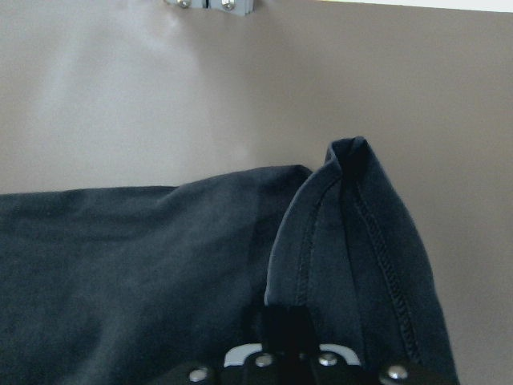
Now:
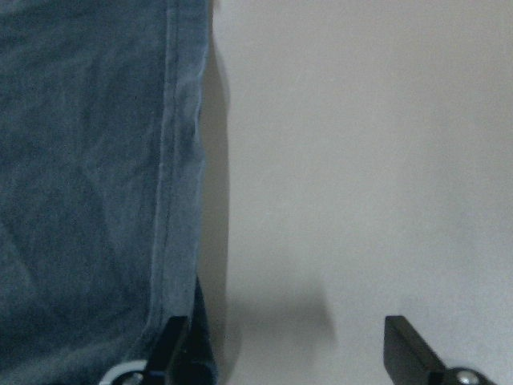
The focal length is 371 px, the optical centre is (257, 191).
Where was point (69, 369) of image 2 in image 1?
out of view
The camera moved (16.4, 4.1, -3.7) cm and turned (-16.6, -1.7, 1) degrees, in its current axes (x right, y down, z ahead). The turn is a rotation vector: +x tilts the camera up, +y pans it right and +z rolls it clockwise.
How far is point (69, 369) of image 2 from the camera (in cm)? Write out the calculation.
Match in image 1: out of view, so can't triangulate
Depth ≈ 15.0 cm
